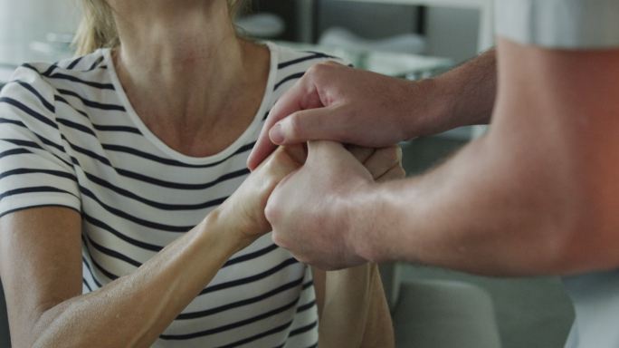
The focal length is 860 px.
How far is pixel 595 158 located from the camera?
0.59 metres

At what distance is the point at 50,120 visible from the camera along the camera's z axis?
121 centimetres

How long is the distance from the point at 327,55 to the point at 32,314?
2.05 ft

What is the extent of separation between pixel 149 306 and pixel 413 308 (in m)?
0.72

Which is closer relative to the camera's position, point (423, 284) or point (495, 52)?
point (495, 52)

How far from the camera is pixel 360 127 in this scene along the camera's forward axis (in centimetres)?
103

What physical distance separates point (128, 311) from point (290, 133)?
284 mm

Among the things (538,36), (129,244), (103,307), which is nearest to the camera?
(538,36)

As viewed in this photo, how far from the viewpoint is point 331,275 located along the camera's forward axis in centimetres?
126

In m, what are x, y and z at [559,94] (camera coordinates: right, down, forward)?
(0.17, -0.05, 0.59)

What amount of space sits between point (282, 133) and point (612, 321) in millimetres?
431

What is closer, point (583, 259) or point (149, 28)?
point (583, 259)

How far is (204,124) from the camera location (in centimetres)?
131

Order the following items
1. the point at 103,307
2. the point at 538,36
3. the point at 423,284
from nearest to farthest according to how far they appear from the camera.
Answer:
the point at 538,36 → the point at 103,307 → the point at 423,284

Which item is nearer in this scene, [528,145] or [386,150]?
[528,145]

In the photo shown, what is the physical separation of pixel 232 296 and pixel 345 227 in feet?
1.82

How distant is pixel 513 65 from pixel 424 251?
0.54 feet

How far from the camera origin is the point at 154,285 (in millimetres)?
1012

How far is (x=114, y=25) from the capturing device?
1.35 meters

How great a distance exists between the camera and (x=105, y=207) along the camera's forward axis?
124 centimetres

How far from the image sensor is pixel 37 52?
8.41 feet

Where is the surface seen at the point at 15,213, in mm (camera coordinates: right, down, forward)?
(-383, 51, 1123)

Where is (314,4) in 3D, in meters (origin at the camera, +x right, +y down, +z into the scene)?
(0.03, -1.06, 5.38)
